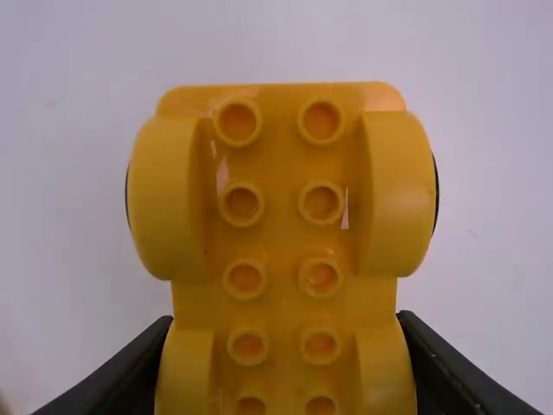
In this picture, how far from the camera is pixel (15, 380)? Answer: 0.225 meters.
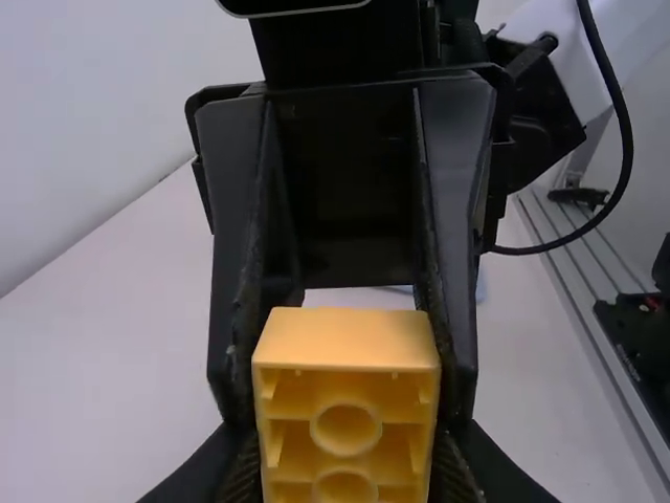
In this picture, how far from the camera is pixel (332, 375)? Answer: 0.071 meters.
